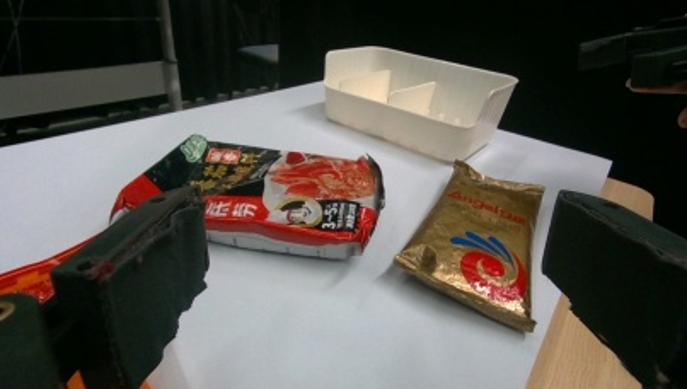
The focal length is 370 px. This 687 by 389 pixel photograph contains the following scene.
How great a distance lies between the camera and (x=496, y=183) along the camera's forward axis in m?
0.357

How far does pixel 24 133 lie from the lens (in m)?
1.737

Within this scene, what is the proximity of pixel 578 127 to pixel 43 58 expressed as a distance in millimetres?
1984

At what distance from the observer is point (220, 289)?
24.1 cm

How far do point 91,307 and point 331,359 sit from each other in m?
0.169

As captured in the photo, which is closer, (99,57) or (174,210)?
(174,210)

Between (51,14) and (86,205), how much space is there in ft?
5.739

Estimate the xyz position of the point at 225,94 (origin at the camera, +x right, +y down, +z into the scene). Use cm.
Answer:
(-81.8, -69.4, 256.0)

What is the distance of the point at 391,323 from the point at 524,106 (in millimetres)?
747

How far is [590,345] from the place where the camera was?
9.52 inches

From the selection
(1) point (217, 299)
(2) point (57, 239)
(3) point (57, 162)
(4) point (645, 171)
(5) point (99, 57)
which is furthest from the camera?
(5) point (99, 57)

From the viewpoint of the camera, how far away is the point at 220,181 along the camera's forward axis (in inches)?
12.86

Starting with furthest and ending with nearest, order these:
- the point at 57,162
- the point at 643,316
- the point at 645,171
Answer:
the point at 645,171 → the point at 57,162 → the point at 643,316

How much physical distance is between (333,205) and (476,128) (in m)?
0.240

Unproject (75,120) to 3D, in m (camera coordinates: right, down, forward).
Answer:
(-1.387, -0.384, 1.892)

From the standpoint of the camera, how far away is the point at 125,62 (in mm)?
1790

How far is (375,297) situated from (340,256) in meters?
0.038

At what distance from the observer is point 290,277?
25.8 cm

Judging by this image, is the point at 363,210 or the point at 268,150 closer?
the point at 363,210

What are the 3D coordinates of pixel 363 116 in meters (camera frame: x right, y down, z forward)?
(0.027, -0.102, 0.489)

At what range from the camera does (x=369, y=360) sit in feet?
0.681

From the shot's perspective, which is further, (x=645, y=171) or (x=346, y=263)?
(x=645, y=171)

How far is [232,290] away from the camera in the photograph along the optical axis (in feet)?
0.791
